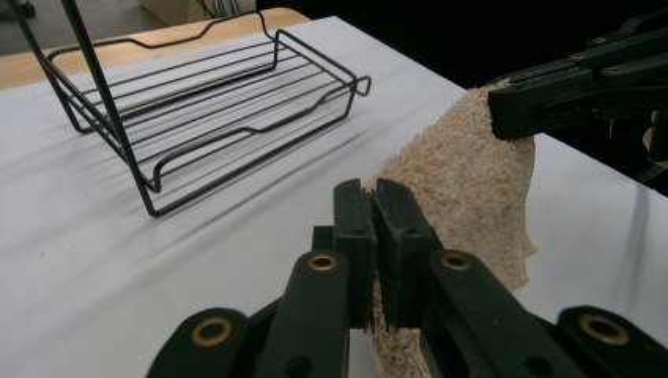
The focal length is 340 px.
> distance camera pixel (38,52)
Answer in mm.
210 millimeters
> Between pixel (348,237) and pixel (188,191), what's the distance in mm?
207 millimeters
> Of pixel (348,237) and pixel (188,191), which lies nearer to the camera?
pixel (348,237)
> Give me the range from the camera to pixel (139,142). Answer in mm.
266 millimeters
> the depth at pixel (411,65) in mm?
443 millimeters
> Which sits further from the lens, pixel (476,216) or pixel (377,109)?
pixel (377,109)
> Measure pixel (38,52) to pixel (139,142), straight line. Answer in mm.
80 millimeters
> Q: distance between pixel (377,109) and pixel (411,65) in mm?
129 millimeters
